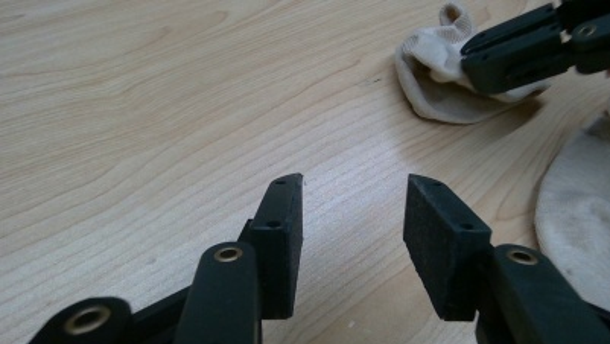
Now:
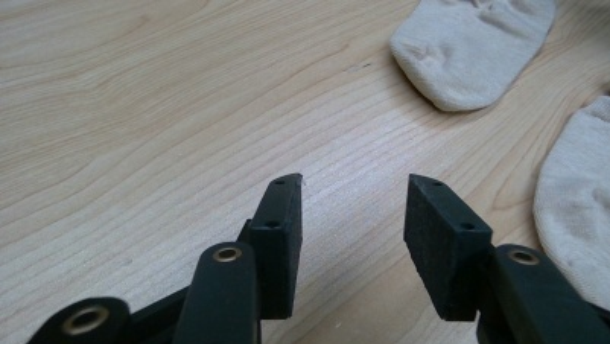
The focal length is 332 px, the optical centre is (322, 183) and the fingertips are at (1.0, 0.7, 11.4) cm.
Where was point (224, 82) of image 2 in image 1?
[242, 93]
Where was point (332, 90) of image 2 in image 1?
[344, 103]
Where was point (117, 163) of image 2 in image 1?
[142, 166]
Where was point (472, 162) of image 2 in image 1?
[477, 174]
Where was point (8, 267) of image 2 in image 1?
[39, 262]
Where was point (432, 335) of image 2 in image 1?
[440, 336]
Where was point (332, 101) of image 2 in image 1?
[344, 113]
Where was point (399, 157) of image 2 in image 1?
[408, 168]
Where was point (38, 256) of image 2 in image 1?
[67, 253]
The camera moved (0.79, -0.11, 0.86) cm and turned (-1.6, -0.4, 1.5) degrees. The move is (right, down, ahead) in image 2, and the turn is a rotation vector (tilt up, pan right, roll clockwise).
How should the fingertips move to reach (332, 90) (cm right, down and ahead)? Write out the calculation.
Match in image 1: (344, 103)
Lens distortion: small, but the shift is too small to rely on once the turn is undone
Depth ~ 18.6 cm
Right of the camera = (x - centre x) * depth / focal length = (332 - 322) * 18.6 / 332 = 0.6 cm
Down from the camera = (y - centre y) * depth / focal length = (90 - 183) * 18.6 / 332 = -5.2 cm
From the fingertips = (right, down, depth) - fingertips = (0.6, -5.2, 18.6) - (1.0, 0.7, 11.4) = (-0.4, -5.9, 7.2) cm
Is that point where the fingertips would close? no
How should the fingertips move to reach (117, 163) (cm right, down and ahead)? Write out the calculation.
Match in image 1: (142, 166)
Lens distortion: small
Without the rotation = (142, 166) rotated by (1.6, 0.4, -1.5) degrees = (144, 161)
Parallax in x = 144 - 117 = 27 px
Pixels from centre = 144 - 322 = -178 px
Depth = (focal length * move right - pixels from centre * move ahead) / parallax = (332 * 0.79 - (-178) * 0.86) / 27 = (262.28 - (-153.08)) / 27 = 415.36 / 27 = 15.4 cm
Right of the camera = (x - centre x) * depth / focal length = (117 - 322) * 15.4 / 332 = -9.5 cm
Down from the camera = (y - centre y) * depth / focal length = (163 - 183) * 15.4 / 332 = -0.9 cm
From the fingertips = (right, down, depth) - fingertips = (-9.5, -0.9, 15.4) - (1.0, 0.7, 11.4) = (-10.5, -1.6, 4.0) cm
Is that point where the fingertips would close? no
